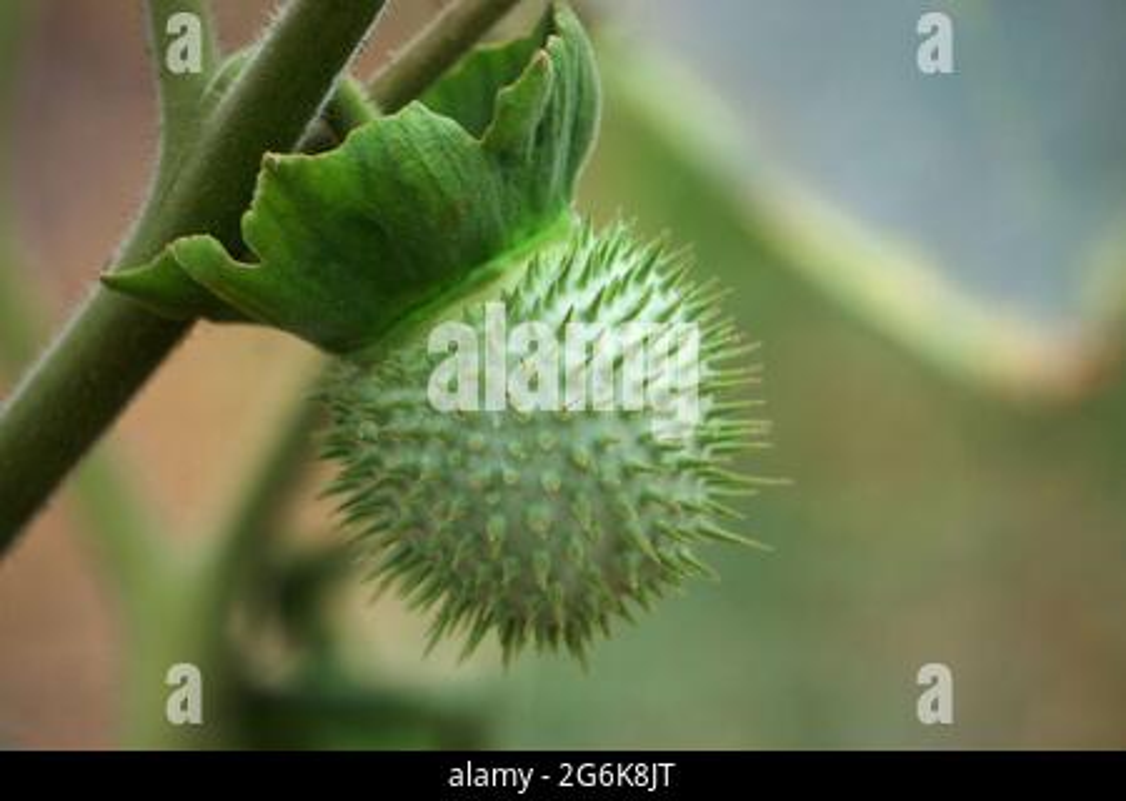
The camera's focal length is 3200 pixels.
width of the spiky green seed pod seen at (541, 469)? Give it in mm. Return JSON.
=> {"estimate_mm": 38}
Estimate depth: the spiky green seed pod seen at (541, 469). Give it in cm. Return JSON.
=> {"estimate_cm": 28.2}
